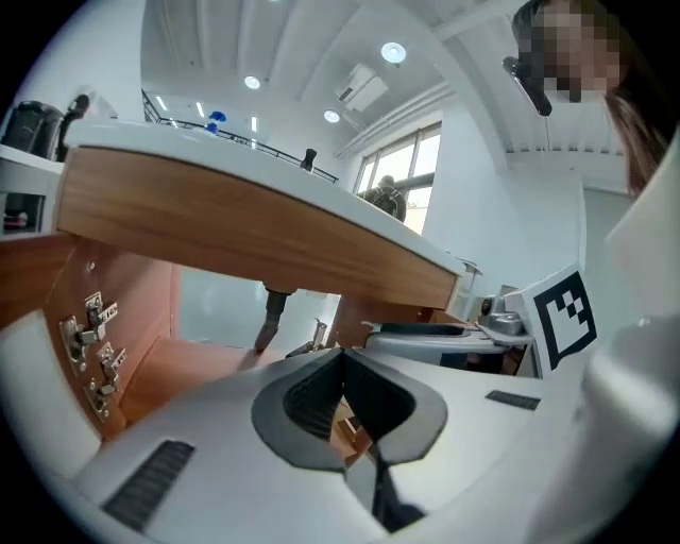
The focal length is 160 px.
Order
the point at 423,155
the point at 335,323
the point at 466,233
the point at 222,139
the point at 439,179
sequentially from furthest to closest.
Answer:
the point at 423,155
the point at 439,179
the point at 466,233
the point at 335,323
the point at 222,139

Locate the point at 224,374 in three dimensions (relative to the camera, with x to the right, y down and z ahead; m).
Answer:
(-0.238, 0.214, 0.250)

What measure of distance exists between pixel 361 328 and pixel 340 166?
7.301 meters

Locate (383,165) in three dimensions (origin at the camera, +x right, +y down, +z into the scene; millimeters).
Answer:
(1322, -3327, 4515)

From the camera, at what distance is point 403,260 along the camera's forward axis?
19.1 centimetres

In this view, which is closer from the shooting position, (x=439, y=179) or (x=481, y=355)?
(x=481, y=355)

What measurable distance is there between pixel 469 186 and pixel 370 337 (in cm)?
303.9

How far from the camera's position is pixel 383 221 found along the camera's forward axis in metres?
0.160

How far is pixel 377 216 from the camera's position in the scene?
15.6 centimetres

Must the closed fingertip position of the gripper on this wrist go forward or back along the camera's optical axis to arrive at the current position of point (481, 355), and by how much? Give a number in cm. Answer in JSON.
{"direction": "back", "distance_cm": 2.7}

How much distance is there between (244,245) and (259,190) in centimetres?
4.2

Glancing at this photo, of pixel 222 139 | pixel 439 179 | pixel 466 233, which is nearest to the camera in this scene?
pixel 222 139

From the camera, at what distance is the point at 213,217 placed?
9.2cm

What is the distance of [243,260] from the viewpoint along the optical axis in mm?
109

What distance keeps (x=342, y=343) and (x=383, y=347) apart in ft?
1.632

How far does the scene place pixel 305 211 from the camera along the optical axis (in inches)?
4.84

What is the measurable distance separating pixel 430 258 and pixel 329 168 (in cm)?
721.1

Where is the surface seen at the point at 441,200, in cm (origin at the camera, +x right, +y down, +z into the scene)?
(172.4, -119.8, 239.1)

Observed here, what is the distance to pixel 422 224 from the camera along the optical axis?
3.018 metres

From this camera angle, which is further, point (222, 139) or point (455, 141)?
point (455, 141)

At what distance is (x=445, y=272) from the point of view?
0.838 ft

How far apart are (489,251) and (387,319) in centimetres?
224.4

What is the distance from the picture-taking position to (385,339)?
0.369 ft

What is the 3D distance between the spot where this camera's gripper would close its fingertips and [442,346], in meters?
0.063

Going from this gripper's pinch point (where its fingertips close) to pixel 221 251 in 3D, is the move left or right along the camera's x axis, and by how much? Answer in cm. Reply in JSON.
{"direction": "left", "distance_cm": 9.4}

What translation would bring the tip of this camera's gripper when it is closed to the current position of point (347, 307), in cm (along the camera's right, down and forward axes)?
(1.6, 8.6, 47.0)

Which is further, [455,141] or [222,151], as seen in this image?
[455,141]
